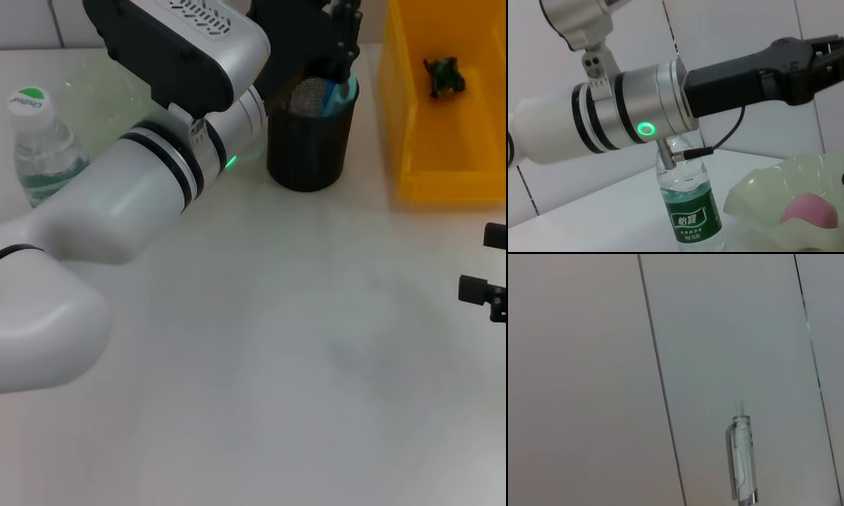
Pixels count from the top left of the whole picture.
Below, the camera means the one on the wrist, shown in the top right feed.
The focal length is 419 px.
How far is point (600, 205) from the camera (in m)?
0.806
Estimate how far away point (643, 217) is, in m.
0.692
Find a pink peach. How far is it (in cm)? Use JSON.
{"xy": [810, 209], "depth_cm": 45.8}
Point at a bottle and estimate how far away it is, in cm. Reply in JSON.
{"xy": [690, 216], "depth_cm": 48.5}
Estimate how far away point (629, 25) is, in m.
0.897
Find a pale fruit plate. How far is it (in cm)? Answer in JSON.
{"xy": [765, 199], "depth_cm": 57.1}
